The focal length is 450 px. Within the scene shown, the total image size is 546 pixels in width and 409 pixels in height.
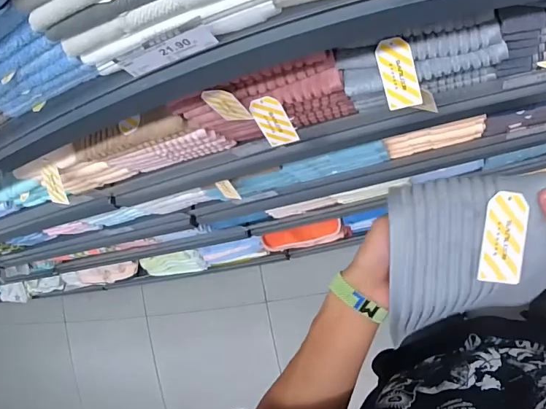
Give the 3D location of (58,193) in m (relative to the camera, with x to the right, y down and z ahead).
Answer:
(-0.356, -0.010, 0.671)

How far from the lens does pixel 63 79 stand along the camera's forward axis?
17.31 inches

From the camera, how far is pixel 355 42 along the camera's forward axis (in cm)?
45.5

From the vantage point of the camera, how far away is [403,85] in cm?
47.1

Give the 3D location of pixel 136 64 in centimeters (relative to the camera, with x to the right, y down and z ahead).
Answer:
(-13.7, -12.5, 40.1)

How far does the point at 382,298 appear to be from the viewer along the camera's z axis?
41.6 cm

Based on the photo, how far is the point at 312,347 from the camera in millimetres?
427

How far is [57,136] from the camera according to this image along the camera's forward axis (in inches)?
19.75

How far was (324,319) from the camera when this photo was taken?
43.0 centimetres

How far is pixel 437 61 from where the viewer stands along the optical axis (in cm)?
45.1

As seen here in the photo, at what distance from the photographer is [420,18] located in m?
0.424
